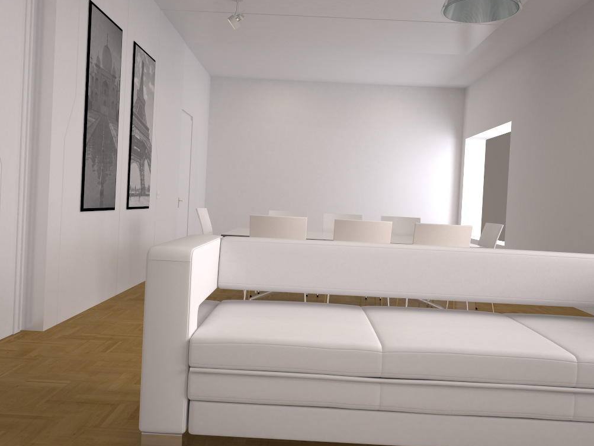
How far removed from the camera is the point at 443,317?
2.57 metres

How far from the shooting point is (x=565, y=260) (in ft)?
8.74

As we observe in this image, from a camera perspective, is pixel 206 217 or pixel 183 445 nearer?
pixel 183 445

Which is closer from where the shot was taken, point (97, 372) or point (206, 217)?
point (97, 372)

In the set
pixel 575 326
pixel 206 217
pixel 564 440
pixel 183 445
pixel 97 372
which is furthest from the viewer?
pixel 206 217

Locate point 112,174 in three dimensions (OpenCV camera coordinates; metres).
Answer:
(-1.79, -0.47, 5.08)

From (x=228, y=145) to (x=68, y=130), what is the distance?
6630 mm

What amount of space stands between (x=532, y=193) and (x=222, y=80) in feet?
20.9

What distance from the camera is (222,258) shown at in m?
2.67

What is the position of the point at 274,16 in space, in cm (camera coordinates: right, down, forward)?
(-28, -255, 644)

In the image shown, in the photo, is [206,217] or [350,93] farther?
[350,93]

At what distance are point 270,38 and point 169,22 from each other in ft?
4.65

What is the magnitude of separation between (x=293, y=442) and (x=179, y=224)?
663 cm

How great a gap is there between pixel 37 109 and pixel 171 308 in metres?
2.58

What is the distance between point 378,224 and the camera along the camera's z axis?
4.29 m

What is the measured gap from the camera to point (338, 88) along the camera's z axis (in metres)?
10.6

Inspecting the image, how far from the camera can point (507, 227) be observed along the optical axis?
805 cm

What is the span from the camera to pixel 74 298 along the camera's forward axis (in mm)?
4428

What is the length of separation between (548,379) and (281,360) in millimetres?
1026

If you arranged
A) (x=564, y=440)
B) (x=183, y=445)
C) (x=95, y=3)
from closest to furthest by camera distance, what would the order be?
(x=564, y=440) < (x=183, y=445) < (x=95, y=3)

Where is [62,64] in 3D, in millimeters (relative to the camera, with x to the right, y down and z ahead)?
(-1782, -1204, 3967)

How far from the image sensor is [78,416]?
2483 mm

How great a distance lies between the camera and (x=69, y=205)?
4232mm
